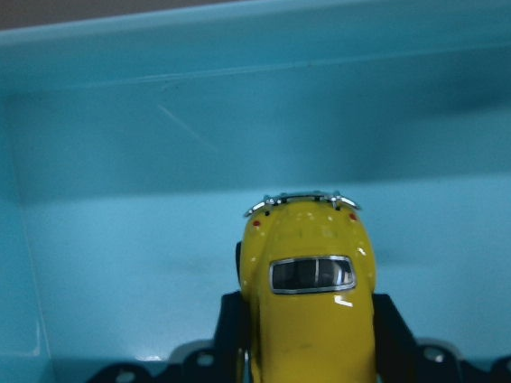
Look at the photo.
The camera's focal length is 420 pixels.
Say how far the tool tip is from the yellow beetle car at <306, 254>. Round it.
The gap is 4 centimetres.
